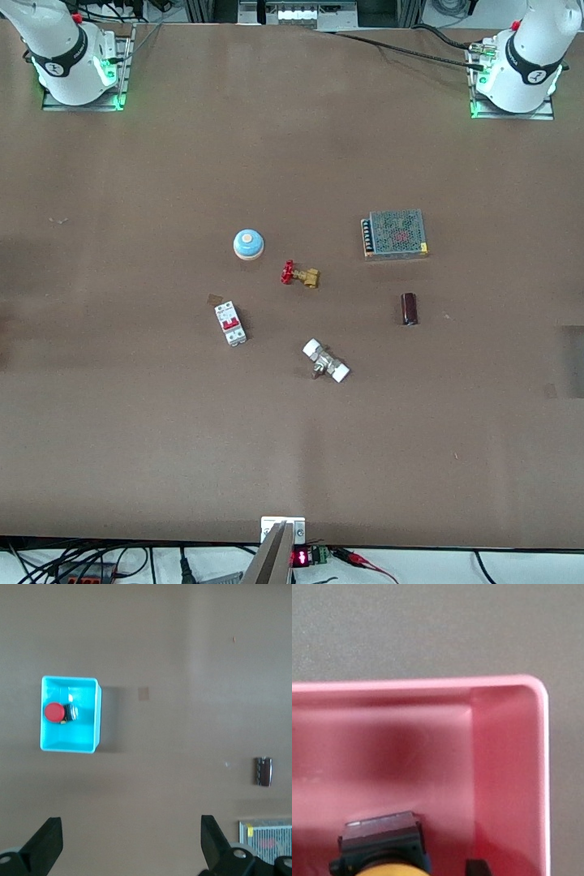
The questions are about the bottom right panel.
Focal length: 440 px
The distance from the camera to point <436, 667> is 21cm.
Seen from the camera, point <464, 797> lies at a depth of 22cm.
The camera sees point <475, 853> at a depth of 22cm.
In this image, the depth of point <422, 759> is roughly 21cm.
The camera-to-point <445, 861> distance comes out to 22cm.
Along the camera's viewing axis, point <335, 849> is 21cm out.
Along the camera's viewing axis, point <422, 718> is 21cm out.
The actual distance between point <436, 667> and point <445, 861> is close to 9cm.
